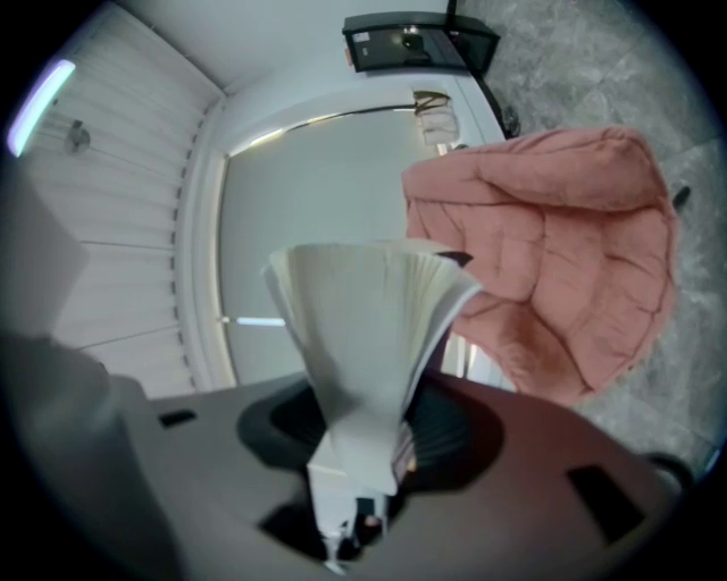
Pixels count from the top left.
Say the depth of the point at column 228, row 299. Measure in centimetres. Answer: 128.5 centimetres
farther from camera: the point at column 476, row 171 than the point at column 344, row 143? (Y/N) Answer: N
Can you estimate how far the point at column 356, row 168 is from the point at column 365, row 194 (centimetres)? Answer: 23.2 centimetres
Guess how far the point at column 356, row 168 is from the lens. Measure in centimetres. Answer: 107.8 centimetres
Pick the nearer of the point at column 365, row 194 and the point at column 347, row 435. Answer: the point at column 347, row 435
